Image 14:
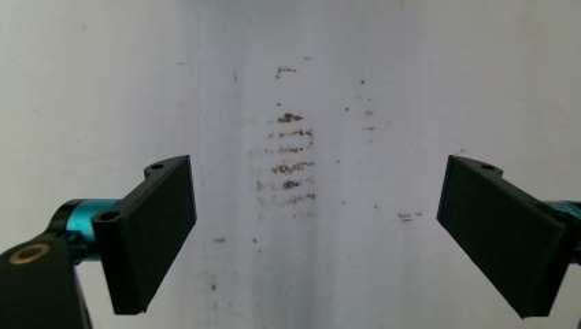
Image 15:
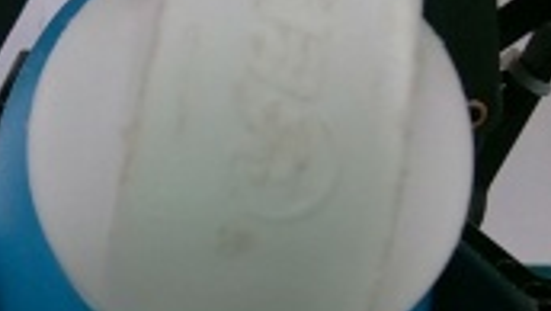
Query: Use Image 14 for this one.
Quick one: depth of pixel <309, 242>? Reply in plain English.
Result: Looks like 20.3 cm.
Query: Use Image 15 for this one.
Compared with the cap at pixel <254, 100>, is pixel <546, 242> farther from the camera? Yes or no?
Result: yes
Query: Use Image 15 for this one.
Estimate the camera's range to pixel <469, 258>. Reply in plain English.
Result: Its depth is about 9.2 cm.
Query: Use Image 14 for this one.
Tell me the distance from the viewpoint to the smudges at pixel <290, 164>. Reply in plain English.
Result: Close to 20.4 cm.
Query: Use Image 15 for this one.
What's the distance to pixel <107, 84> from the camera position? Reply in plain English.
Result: 6.8 cm from the camera.
